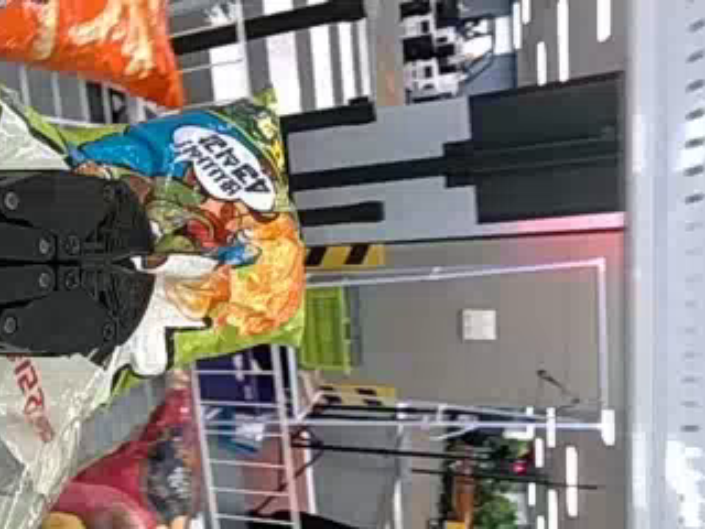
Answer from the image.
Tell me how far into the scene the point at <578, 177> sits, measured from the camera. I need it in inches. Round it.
Its depth is about 47 inches.
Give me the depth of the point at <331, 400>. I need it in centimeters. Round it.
Roughly 216 centimeters from the viewpoint.
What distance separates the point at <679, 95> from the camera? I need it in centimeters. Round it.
Looks like 29 centimeters.
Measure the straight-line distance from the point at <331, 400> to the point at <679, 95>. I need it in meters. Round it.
Estimated: 2.02 meters.
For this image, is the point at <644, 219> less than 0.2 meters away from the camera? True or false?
false
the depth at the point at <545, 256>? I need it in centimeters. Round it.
The camera is 192 centimeters from the point at <545, 256>.
